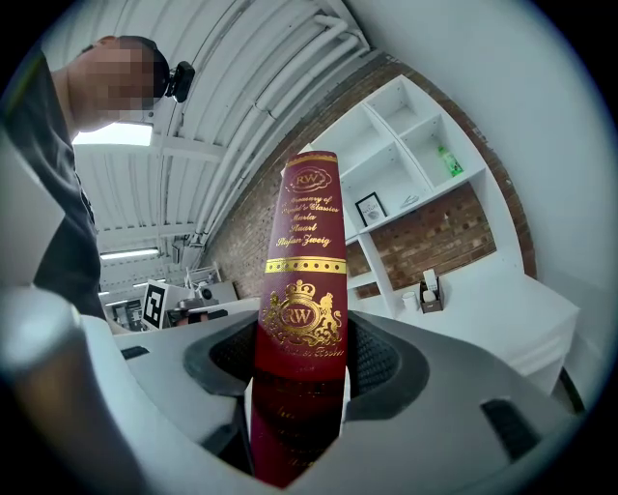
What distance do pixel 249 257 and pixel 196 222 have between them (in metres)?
1.861

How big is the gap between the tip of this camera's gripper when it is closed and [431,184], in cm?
74.8

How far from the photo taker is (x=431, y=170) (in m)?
0.636

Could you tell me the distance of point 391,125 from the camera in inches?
28.39

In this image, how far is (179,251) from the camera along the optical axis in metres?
2.912

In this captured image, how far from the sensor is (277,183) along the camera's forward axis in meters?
1.501

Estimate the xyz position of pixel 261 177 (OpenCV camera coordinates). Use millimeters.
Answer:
(-564, -811, 1662)

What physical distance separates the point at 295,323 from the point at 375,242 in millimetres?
1032

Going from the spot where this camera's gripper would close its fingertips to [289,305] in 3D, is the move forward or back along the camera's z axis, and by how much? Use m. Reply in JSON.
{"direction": "back", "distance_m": 0.038}

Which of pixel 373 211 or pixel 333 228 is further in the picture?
pixel 373 211

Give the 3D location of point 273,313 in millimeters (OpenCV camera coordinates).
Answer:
(-17, 36, 69)

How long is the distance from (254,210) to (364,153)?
1442 millimetres

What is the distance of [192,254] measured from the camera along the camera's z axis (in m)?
3.384

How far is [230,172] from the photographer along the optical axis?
1.722 m

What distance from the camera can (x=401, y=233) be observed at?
0.861 m

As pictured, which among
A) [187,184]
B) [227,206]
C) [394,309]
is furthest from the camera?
[227,206]

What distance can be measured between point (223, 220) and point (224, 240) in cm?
36.2

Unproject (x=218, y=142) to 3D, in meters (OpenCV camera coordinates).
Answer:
(-1.081, -1.232, 1.411)

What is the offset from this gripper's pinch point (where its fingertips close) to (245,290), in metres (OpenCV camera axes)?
(-0.998, 0.724, 2.116)

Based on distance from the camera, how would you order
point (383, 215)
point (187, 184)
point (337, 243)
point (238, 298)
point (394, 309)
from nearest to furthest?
point (337, 243) < point (394, 309) < point (383, 215) < point (187, 184) < point (238, 298)

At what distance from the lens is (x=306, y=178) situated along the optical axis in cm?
9.6

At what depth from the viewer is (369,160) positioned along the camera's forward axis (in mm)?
678

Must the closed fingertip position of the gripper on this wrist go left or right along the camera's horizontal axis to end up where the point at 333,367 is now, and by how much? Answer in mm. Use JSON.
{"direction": "right", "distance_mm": 21}

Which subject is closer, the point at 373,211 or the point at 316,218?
the point at 316,218

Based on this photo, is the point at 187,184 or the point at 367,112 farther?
the point at 187,184

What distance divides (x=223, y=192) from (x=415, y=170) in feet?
6.751

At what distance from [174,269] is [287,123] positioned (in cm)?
546.8
